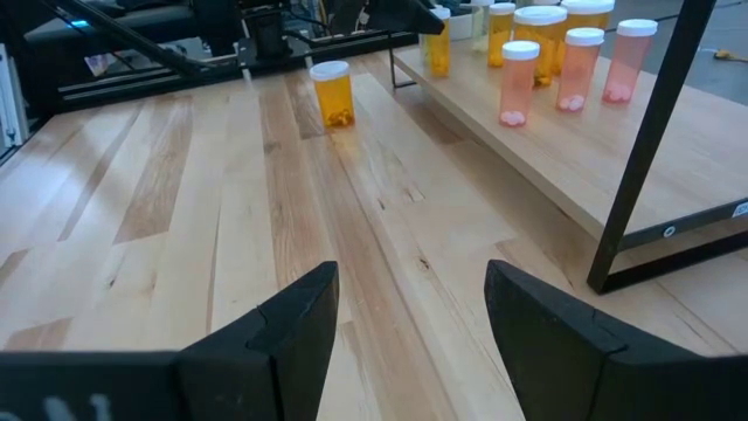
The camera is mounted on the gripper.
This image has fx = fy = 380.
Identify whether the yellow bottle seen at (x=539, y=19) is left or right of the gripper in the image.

right

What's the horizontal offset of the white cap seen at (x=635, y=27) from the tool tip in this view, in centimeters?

right by 18.9 cm

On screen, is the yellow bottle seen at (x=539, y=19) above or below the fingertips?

above

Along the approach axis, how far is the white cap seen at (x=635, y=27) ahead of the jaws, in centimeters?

around 23.1 cm

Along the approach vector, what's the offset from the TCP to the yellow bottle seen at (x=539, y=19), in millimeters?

around 269 mm

